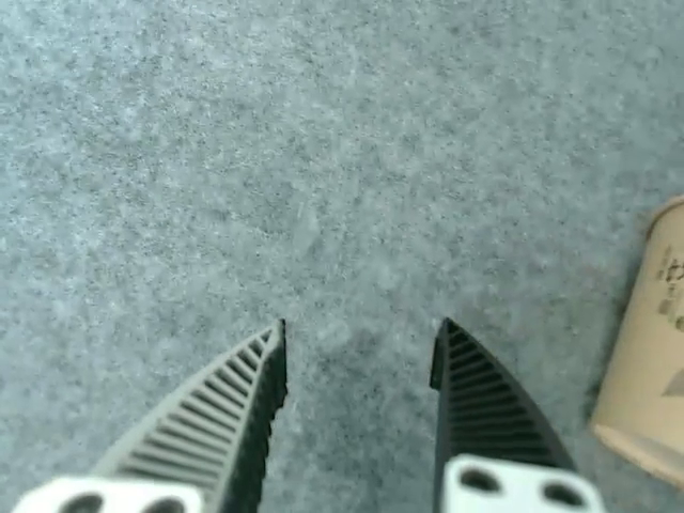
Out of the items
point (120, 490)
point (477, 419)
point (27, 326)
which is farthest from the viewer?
point (27, 326)

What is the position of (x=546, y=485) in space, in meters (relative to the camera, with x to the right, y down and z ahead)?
(0.033, 0.035, 0.074)

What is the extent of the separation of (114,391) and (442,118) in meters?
0.15

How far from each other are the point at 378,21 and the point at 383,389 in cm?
13.8

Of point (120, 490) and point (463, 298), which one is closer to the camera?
point (120, 490)

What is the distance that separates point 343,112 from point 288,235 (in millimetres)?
51

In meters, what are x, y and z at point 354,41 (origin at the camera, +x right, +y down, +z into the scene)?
(0.009, -0.081, 0.187)

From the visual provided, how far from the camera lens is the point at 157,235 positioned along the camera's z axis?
16.8 centimetres

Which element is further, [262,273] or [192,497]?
[262,273]

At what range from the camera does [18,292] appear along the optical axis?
0.525 feet

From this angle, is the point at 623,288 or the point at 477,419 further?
the point at 623,288

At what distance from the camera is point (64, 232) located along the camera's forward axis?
0.539ft

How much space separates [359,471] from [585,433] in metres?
0.08

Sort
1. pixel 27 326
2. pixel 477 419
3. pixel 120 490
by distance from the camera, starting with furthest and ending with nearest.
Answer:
1. pixel 27 326
2. pixel 477 419
3. pixel 120 490

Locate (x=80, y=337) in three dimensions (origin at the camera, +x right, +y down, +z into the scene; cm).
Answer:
(-8.2, 2.7, 16.0)

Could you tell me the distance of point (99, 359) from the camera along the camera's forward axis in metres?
0.16

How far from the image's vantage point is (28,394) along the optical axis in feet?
0.51

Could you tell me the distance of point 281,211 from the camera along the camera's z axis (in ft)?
0.57

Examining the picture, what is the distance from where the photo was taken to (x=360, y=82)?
0.18 metres

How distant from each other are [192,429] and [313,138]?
0.12m

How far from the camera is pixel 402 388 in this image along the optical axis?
0.17 metres

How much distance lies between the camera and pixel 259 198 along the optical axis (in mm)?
173

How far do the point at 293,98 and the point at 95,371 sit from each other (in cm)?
11.6
